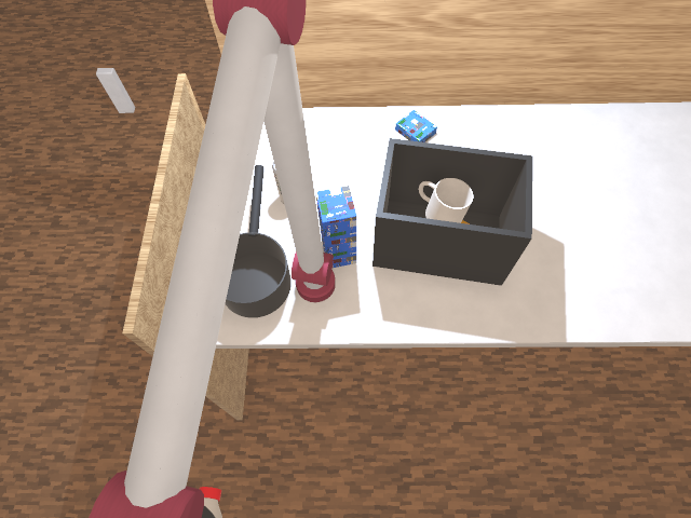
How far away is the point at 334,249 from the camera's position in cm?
108.6

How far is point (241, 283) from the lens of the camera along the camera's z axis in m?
1.148

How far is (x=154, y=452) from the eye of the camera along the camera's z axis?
0.425m

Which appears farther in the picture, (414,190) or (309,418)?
(309,418)

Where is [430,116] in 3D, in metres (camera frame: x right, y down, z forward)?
(0.235, -0.396, 1.372)

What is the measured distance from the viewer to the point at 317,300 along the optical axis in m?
1.113

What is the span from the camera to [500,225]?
119.1 cm

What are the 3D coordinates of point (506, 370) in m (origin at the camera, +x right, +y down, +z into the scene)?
(0.650, 0.450, 1.994)

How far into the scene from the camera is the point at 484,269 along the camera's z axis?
1.081 meters

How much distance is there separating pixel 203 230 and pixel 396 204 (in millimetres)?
839

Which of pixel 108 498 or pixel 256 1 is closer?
pixel 108 498

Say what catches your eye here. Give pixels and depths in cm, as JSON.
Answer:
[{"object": "box", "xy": [416, 127], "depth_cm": 131.8}, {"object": "pot", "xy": [258, 267], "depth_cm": 116.6}, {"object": "mug", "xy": [450, 196], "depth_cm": 115.9}]

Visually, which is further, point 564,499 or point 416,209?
point 564,499

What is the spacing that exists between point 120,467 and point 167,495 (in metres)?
1.693

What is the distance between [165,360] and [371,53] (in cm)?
102.1

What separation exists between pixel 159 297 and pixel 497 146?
93.3 centimetres

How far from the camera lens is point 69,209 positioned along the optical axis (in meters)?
2.391

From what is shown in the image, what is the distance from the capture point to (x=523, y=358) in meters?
2.014
